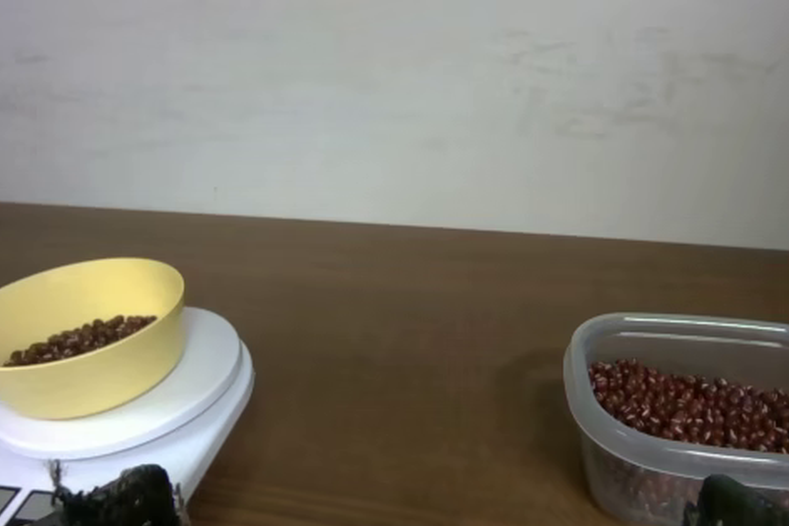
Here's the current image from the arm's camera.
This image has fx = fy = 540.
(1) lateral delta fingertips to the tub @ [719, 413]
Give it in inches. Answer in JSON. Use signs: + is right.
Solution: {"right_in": 6.3}
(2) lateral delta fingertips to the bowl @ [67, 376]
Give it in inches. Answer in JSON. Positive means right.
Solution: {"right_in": -7.3}
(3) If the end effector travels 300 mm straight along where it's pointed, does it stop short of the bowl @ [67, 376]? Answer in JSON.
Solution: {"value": false}
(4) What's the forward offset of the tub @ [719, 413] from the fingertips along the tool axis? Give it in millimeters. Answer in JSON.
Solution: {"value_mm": 185}
